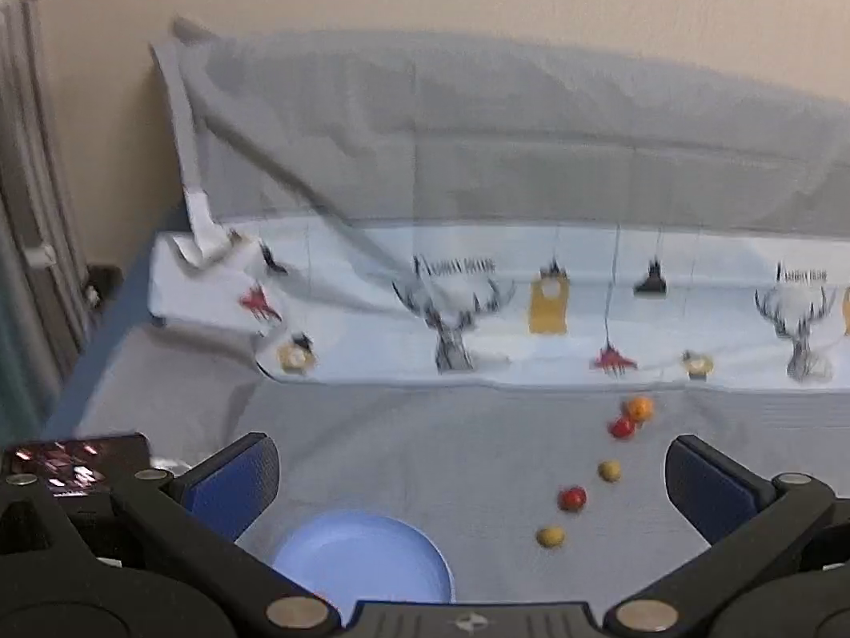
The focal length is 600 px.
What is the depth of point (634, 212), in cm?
85.9
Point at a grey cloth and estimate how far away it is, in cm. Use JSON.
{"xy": [362, 127], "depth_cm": 77.5}
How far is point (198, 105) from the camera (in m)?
0.723
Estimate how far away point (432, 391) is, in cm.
81.2
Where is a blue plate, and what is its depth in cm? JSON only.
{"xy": [348, 557], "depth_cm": 59.1}
